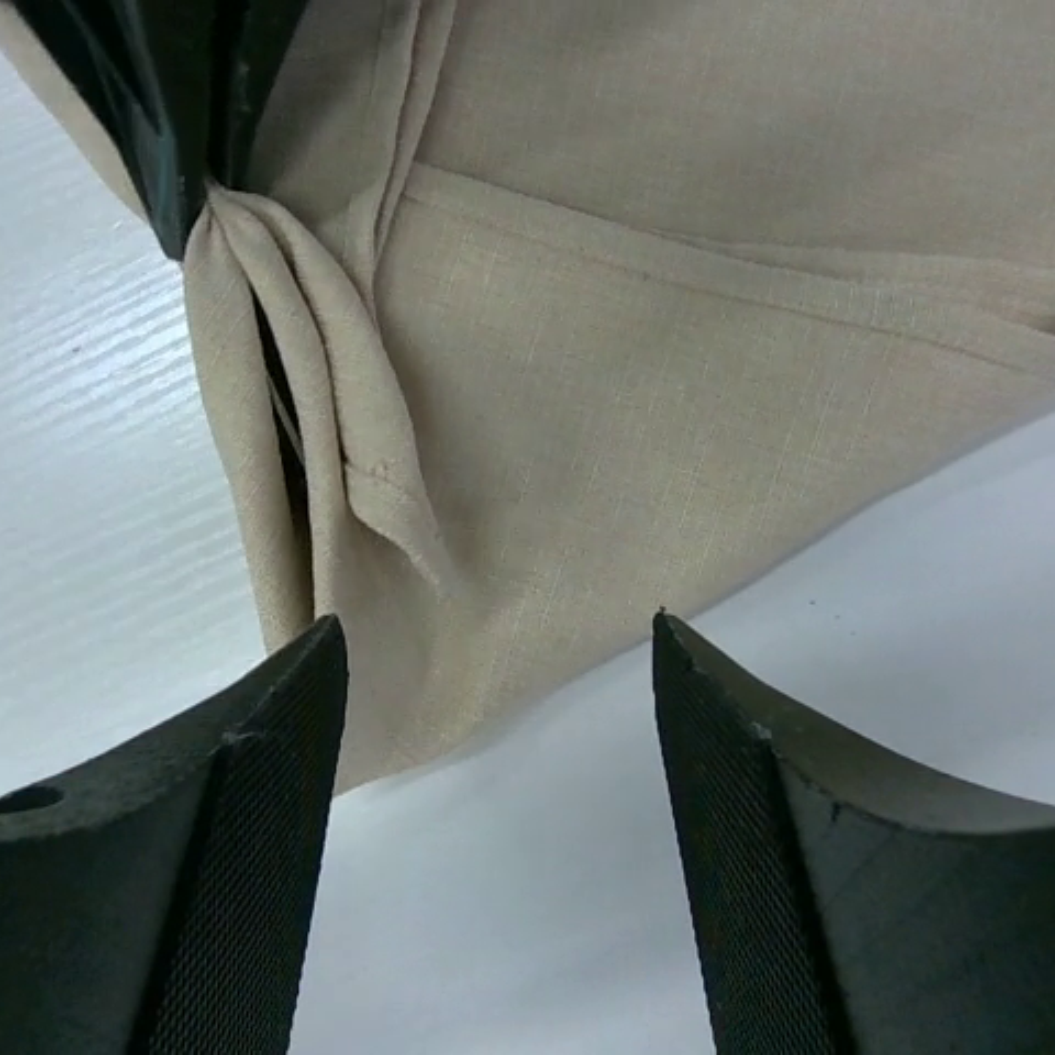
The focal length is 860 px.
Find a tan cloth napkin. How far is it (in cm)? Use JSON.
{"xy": [634, 286], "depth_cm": 22.6}
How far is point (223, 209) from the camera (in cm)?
20.5
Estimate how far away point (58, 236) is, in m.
0.23
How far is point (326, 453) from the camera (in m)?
0.21
